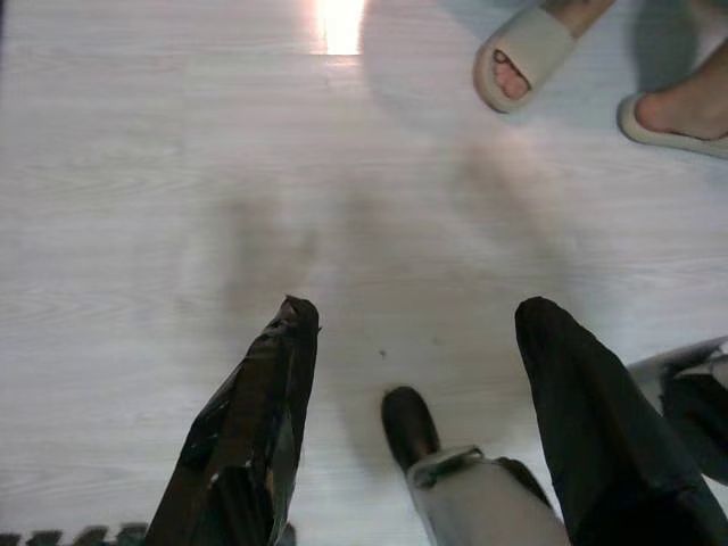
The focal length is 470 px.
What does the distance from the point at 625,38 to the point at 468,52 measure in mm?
285

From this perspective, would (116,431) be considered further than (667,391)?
Yes

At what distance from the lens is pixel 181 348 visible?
0.633 metres

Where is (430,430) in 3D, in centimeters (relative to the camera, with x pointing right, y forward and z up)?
(8.4, 61.7, -21.2)

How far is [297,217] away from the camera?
2.203 ft

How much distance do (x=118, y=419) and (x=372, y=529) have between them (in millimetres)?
369

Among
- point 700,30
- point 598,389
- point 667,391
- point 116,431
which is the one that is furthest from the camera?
point 700,30

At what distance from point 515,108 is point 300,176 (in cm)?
34.8

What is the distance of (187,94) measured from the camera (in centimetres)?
70.4

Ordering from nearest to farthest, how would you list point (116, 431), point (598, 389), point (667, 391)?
point (598, 389), point (667, 391), point (116, 431)

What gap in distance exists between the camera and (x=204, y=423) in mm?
68

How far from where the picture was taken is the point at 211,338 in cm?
63.7

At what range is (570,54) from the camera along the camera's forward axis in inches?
28.13

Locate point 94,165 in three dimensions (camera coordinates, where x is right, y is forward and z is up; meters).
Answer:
(-0.402, 0.676, 0.156)

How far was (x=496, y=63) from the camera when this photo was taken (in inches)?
27.55

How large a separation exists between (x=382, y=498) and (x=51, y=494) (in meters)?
0.433

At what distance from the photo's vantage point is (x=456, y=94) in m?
0.718

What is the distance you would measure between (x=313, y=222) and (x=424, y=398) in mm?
294

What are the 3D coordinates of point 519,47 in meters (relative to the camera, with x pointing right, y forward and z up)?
(0.225, 0.684, 0.334)

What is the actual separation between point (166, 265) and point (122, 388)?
6.92 inches

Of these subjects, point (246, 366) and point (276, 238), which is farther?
point (276, 238)

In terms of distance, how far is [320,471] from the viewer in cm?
61.5
